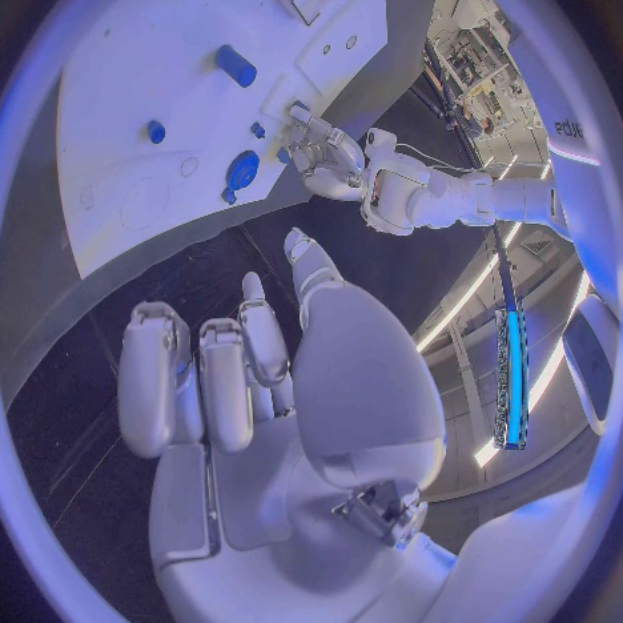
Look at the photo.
Of the pair the spot at pixel (265, 192) and the spot at pixel (228, 139), the one farther out is the spot at pixel (265, 192).
In camera coordinates, the spot at pixel (248, 249) has a depth of 100 cm.
Along the camera's viewing axis, the spot at pixel (284, 232) is 102 cm out.
The distance from the camera to the spot at pixel (455, 362) comes out to 214 cm.
The direct distance between the spot at pixel (248, 249) and the spot at pixel (228, 139) works out to 88 cm.
From the lens, the spot at pixel (462, 314) is about 216 cm away.
From the lens, the spot at pixel (441, 366) is about 223 cm away.
distance from the spot at pixel (462, 314) to the spot at pixel (284, 232) is roughly 273 cm
